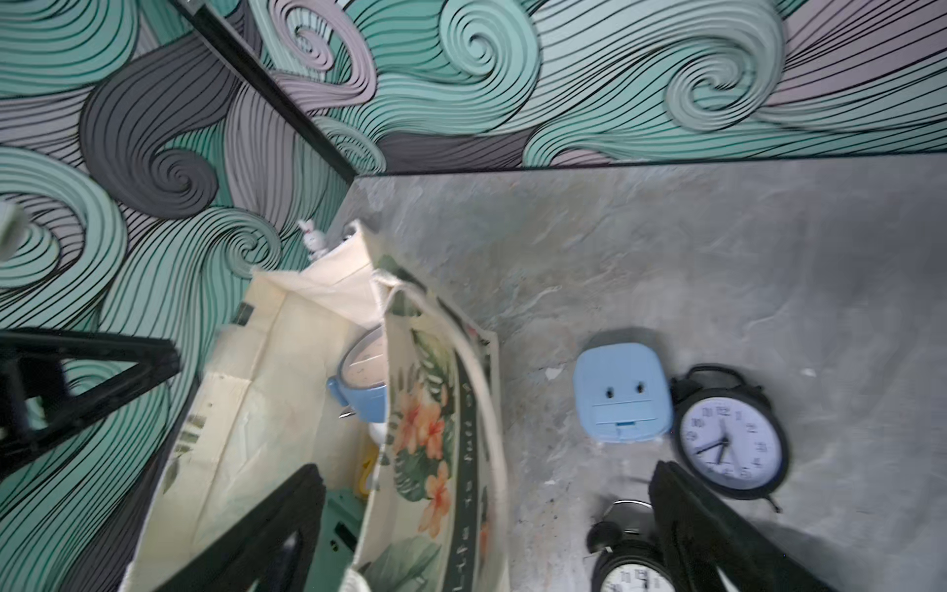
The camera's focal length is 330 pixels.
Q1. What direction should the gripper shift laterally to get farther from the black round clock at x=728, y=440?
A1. left

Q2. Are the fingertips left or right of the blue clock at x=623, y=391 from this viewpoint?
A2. left

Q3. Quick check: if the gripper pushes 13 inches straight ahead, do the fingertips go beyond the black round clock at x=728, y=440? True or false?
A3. true

